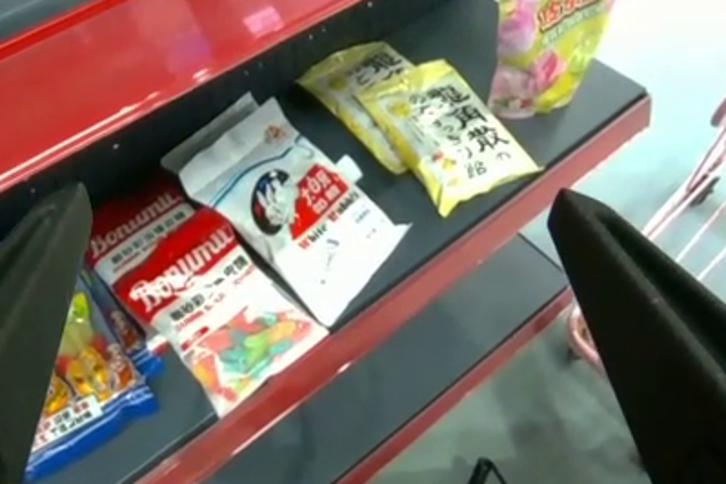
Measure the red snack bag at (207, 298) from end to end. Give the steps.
Real span ≈ 16.6 cm
Edge pixels: (160, 243), (273, 374)
Span in the image = √((273 - 160)² + (374 - 243)²) = 173 px
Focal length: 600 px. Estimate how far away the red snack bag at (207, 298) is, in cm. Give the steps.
Depth = focal length · real span / span in the image = 600 · 16.6 / 173 = 57.6 cm
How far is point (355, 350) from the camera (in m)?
0.597
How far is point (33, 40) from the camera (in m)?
0.183
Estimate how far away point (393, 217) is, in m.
0.635
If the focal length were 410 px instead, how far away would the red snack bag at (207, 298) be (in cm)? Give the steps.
Depth = focal length · real span / span in the image = 410 · 16.6 / 173 = 39.3 cm
